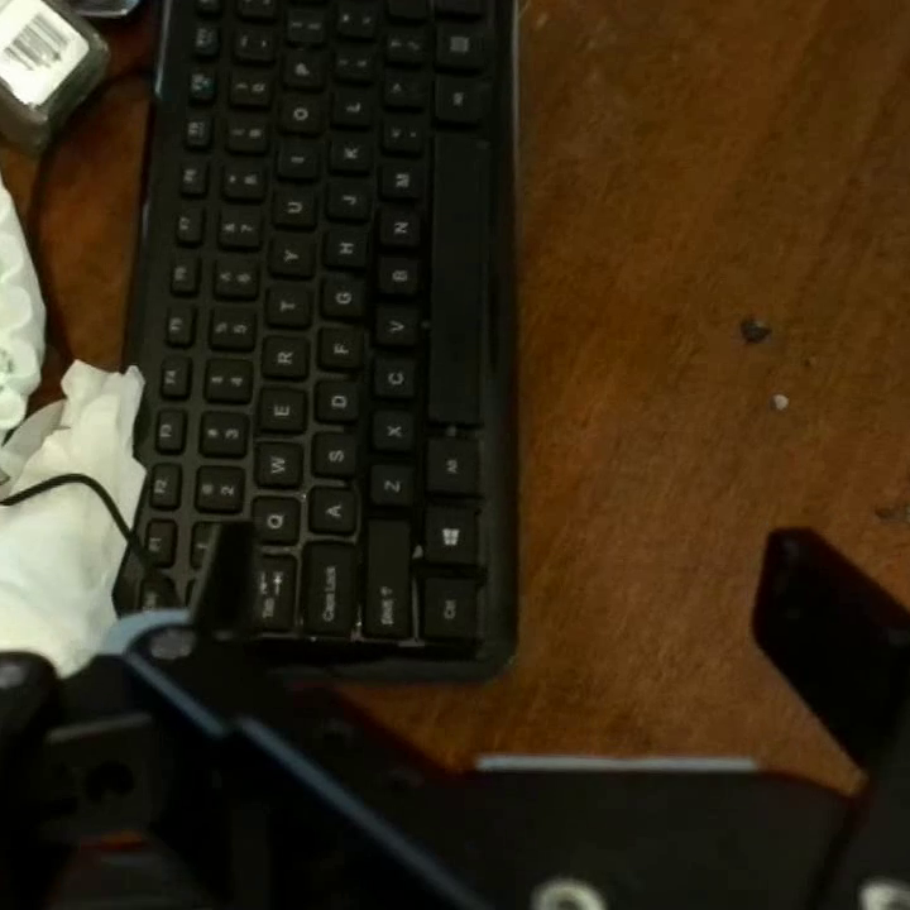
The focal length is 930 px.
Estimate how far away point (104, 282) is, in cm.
34.9
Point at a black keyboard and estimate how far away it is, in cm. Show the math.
Location: (320, 330)
Edge pixels: (129, 339), (513, 339)
Size in the image = 513 − 129 = 384 px
Actual size ≈ 13.4 cm
Depth = focal length × actual size ÷ size in the image = 930 × 13.4 ÷ 384 = 32.5 cm
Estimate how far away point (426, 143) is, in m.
0.347
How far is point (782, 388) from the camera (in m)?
0.337
